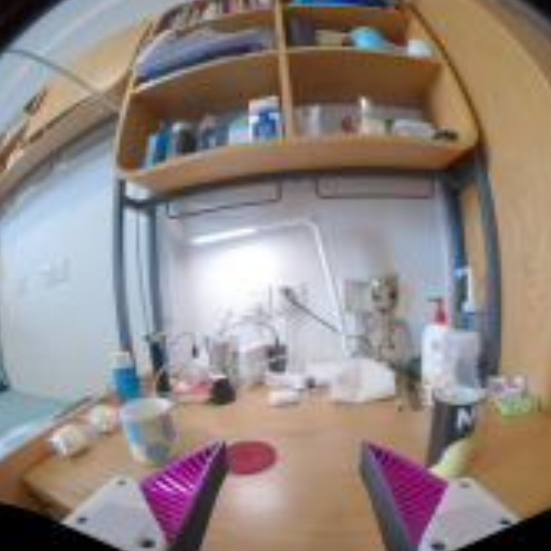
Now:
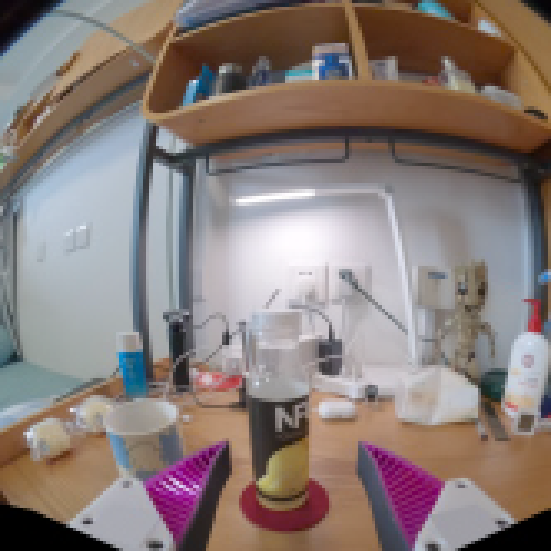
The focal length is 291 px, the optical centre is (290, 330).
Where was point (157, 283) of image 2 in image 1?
[133, 314]
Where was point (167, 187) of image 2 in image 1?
[135, 228]
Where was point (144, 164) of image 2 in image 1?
[117, 213]
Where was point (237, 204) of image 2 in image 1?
[194, 242]
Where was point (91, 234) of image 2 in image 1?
[69, 267]
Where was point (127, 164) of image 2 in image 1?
[96, 203]
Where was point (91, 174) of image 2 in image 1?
[62, 212]
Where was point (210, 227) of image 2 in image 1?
[174, 260]
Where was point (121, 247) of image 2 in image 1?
[96, 282]
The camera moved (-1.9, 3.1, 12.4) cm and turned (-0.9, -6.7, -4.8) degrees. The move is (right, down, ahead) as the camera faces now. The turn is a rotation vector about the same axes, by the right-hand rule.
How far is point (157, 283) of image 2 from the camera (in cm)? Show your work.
Same point in image 1: (133, 314)
Lens distortion: too large to triangulate
Depth ≈ 73.3 cm
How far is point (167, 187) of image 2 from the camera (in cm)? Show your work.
Same point in image 1: (135, 228)
Lens distortion: too large to triangulate
Depth ≈ 67.6 cm
